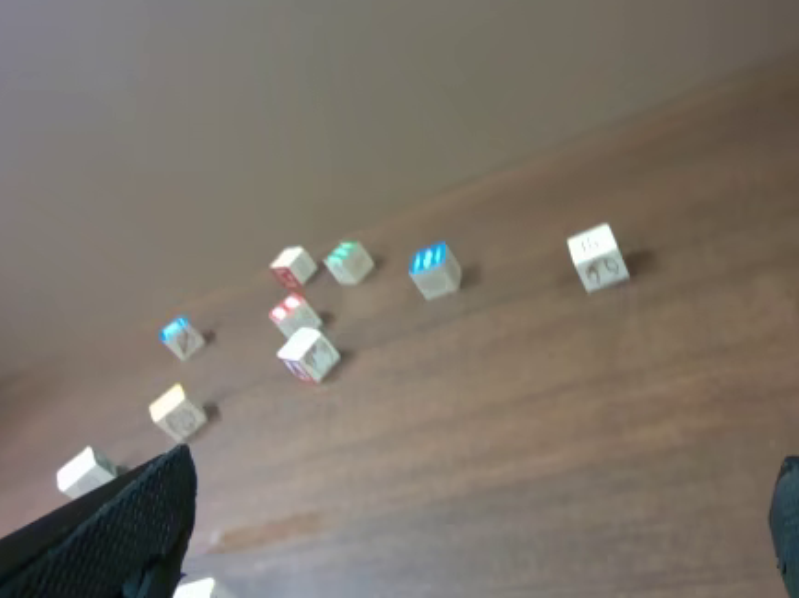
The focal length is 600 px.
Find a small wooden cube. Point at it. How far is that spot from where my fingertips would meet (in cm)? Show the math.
Where the fingertips would meet: pixel (482, 484), depth ≈ 9.5 cm
Small wooden cube: pixel (177, 414), depth ≈ 48.9 cm
Ahead = object depth - fingertip depth = 48.9 - 9.5 = 39.4 cm
Right of the fingertips ≈ -25.2 cm
Down from the fingertips ≈ 8.9 cm
Total distance = √(ahead² + right² + down²) = √(39.4² + (-25.2)² + 8.9²) = 47.6 cm
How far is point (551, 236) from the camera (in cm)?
48.4
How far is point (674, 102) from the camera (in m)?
0.571
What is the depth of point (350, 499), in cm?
35.4
